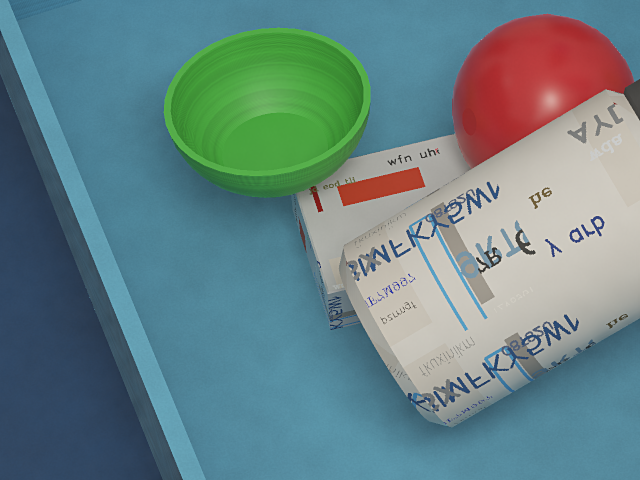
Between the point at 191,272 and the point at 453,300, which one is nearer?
the point at 453,300

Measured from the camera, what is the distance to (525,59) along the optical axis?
1060 millimetres

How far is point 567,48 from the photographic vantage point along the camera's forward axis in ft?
3.483

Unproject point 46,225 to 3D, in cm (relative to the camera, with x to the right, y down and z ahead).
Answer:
(-12.2, -0.6, 114.2)

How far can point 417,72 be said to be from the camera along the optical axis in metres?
1.179

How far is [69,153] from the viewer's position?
1.070m

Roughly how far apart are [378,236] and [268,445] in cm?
10.9

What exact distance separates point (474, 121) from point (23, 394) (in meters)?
0.225

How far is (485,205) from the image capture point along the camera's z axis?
39.33 inches

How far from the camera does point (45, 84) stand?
1.186 m

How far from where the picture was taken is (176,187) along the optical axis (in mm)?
1147

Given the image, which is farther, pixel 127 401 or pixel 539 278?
pixel 127 401

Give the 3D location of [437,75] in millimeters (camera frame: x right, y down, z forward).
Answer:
(54, -76, 1177)

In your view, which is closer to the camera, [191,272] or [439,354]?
[439,354]

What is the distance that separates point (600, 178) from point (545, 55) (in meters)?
0.092

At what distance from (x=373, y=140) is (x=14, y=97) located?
0.164 meters

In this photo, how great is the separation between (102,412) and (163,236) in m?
0.092

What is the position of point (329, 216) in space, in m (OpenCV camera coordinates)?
(0.004, -0.010, 1.097)

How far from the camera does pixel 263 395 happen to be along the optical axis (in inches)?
42.54

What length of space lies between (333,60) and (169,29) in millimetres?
117

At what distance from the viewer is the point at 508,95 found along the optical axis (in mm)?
1059
